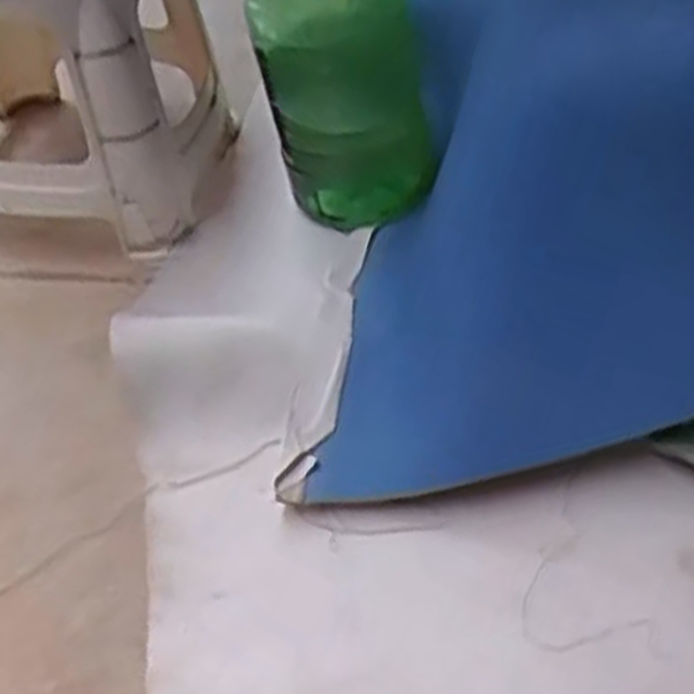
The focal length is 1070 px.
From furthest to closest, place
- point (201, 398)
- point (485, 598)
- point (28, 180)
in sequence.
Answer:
1. point (28, 180)
2. point (201, 398)
3. point (485, 598)

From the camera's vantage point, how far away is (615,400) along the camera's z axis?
125.8 centimetres

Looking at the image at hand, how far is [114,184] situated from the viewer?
116.8 centimetres

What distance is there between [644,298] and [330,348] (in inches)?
14.92

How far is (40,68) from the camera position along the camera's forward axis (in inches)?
56.72

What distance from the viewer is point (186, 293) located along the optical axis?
3.867 ft

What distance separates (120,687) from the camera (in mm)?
811

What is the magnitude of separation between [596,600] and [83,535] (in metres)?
0.436

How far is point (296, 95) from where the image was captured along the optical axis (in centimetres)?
114.5

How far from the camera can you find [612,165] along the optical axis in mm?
1115

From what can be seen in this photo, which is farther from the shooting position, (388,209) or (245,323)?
(388,209)

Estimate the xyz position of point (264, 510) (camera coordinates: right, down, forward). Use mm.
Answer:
(-71, 141, 920)

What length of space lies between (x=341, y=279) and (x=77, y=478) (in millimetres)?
349

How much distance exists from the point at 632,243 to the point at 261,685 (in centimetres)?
63.9

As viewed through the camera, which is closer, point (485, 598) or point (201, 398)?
point (485, 598)

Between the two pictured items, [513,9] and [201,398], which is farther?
[513,9]

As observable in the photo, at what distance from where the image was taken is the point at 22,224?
4.024 ft

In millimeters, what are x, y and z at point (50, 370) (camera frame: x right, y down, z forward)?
(-281, 24, 1047)

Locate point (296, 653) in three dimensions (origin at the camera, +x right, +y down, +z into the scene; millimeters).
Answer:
(-39, 238, 819)

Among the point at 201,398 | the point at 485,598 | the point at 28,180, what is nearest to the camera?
the point at 485,598

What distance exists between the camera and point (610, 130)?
3.580ft

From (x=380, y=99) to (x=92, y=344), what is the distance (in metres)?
0.402

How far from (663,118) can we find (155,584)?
2.158ft
